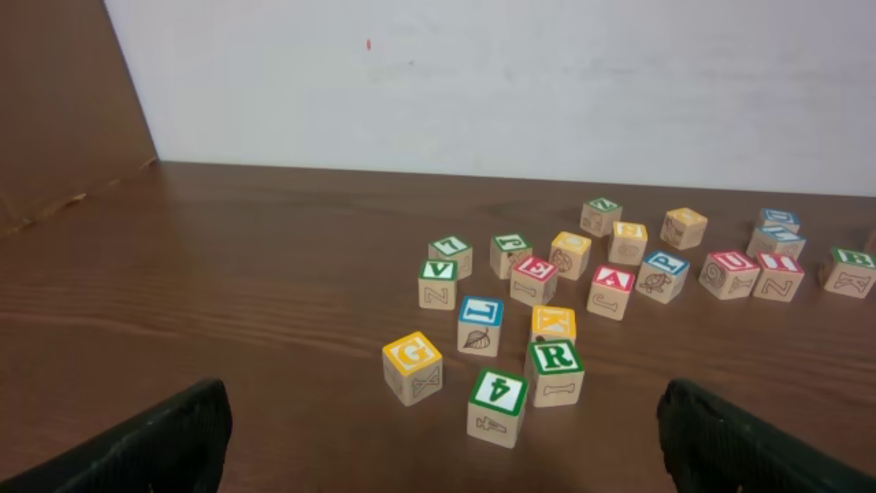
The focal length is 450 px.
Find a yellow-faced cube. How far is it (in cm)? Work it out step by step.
Location: (686, 223)
Edge pixels: (665, 222), (702, 235)
Size in the image = sqrt((702 - 665)^2 + (235 - 222)^2) = 39 px
True size ≈ 3.8 cm
Depth = focal length * true size / size in the image = 450 * 3.8 / 39 = 43.8 cm
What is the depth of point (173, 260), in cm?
44.2
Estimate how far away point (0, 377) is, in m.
0.314
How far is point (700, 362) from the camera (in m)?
0.322
